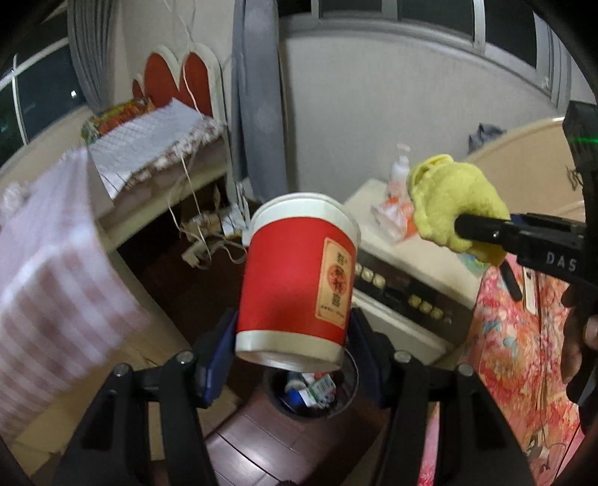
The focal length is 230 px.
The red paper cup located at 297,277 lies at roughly 10 centimetres from the camera.
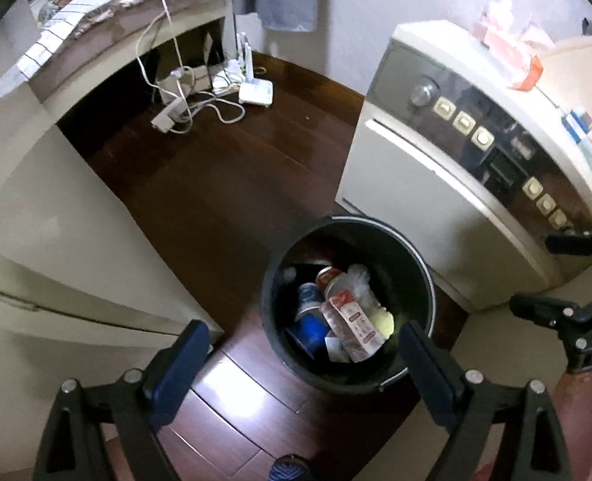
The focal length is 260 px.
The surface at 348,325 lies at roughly 36 centimetres from the camera.
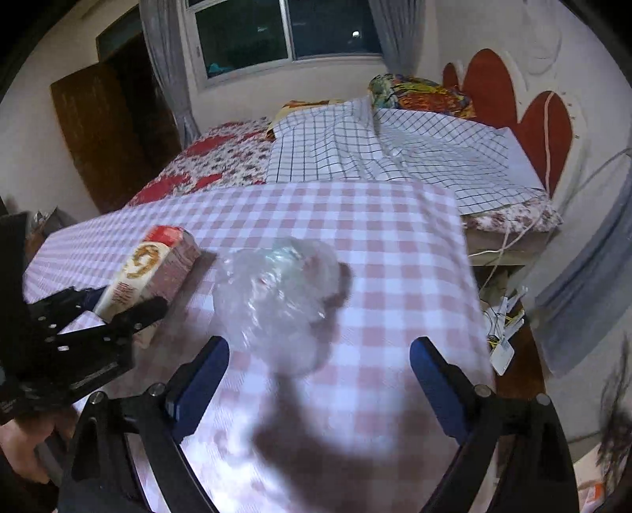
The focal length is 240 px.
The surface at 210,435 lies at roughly 12 centimetres from the camera.
